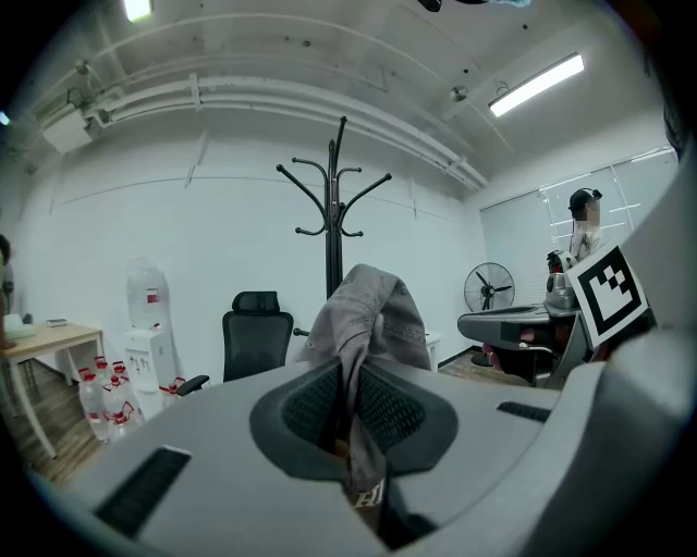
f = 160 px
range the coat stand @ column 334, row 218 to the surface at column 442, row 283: 211.8 centimeters
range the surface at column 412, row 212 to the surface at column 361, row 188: 76.7 centimeters
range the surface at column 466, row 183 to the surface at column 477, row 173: 25.6 centimeters
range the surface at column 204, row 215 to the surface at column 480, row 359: 381.1 centimeters
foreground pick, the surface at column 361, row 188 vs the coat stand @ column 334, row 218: The coat stand @ column 334, row 218
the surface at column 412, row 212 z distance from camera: 201.6 centimeters
